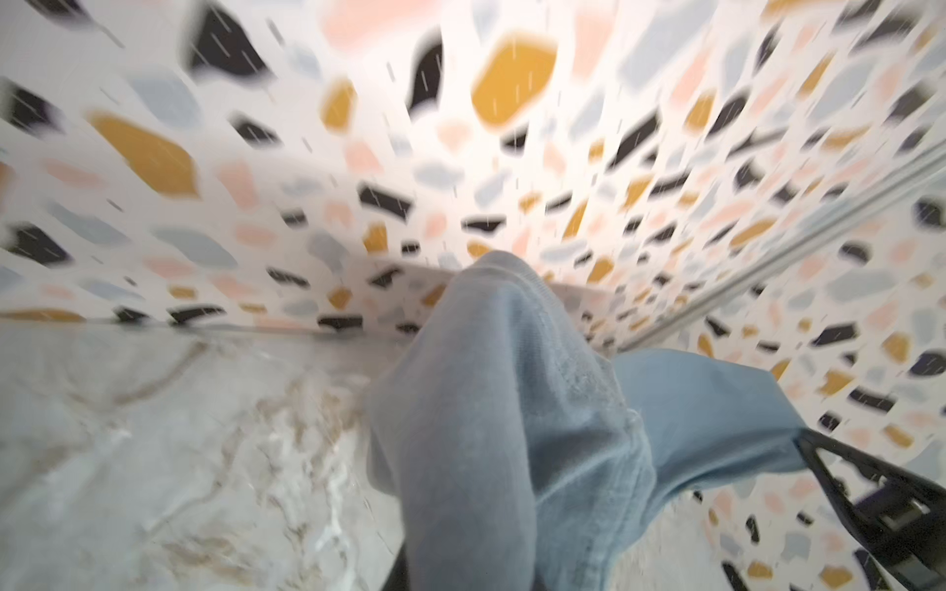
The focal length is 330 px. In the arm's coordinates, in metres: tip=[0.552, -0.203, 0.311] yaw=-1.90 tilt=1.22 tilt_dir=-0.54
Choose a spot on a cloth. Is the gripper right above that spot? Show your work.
Cloth: at (504, 511)
Where the gripper would land: (293, 576)
Error right in the picture ~ -0.002 m
Error up in the picture ~ -0.006 m, after correcting for the viewing angle (in raw pixels, the point is above the landing spot)
Picture right, in the arm's axes = (cos(yaw), sin(yaw)) = (cos(-1.90), sin(-1.90)) = (-0.323, -0.946)
Picture up, in the arm's axes = (-sin(yaw), cos(yaw)) = (0.946, -0.323)
Move = error right * picture right + error up * picture up = -0.002 * (-0.323, -0.946) + (-0.006) * (0.946, -0.323) = (-0.005, 0.004) m
Target = tip + move = (0.552, -0.203) + (-0.005, 0.004) = (0.547, -0.199) m
Length of the move = sqrt((-0.005)**2 + 0.004**2) = 0.006 m
Lined up (within 0.02 m)? 0.006 < 0.02, so yes
